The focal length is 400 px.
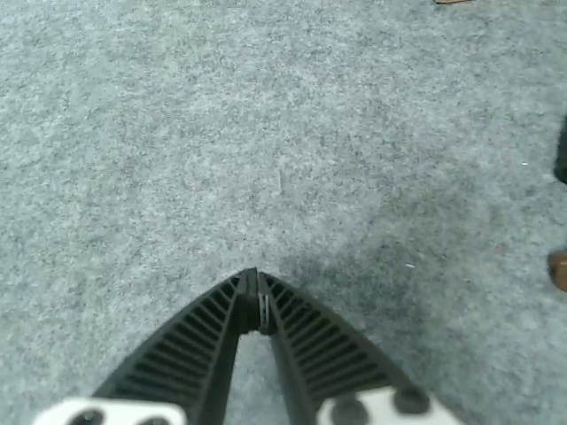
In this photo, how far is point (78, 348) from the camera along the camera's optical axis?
0.172m

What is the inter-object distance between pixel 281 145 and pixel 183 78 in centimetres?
7.6

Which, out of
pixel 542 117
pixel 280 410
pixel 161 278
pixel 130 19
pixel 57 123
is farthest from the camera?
pixel 130 19

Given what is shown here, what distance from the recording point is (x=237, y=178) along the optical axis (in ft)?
0.661

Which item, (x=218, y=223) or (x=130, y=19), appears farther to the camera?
(x=130, y=19)

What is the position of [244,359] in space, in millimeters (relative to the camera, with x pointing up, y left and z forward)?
(-60, 16, 165)

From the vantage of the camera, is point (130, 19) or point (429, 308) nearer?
point (429, 308)

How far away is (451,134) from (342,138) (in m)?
0.054

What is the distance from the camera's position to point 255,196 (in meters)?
0.196

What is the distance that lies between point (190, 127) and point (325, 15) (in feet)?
0.363

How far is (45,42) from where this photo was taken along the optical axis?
257 mm

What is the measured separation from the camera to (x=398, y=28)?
0.775ft

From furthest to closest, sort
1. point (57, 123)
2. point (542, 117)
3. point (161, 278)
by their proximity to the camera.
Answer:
point (57, 123)
point (542, 117)
point (161, 278)

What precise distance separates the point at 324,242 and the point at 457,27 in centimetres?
15.5

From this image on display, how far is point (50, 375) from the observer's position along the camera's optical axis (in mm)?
168

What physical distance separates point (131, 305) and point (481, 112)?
7.68 inches

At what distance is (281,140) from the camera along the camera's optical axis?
209 mm

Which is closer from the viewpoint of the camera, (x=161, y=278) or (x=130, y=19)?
(x=161, y=278)

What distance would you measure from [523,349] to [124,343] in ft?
0.535

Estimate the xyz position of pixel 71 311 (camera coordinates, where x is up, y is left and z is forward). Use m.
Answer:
(-0.044, 0.094, 0.179)

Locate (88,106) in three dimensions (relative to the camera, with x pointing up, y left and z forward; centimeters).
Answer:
(6.1, 11.1, 22.9)

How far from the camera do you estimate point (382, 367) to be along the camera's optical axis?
8.5 cm

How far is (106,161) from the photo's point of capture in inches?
8.34
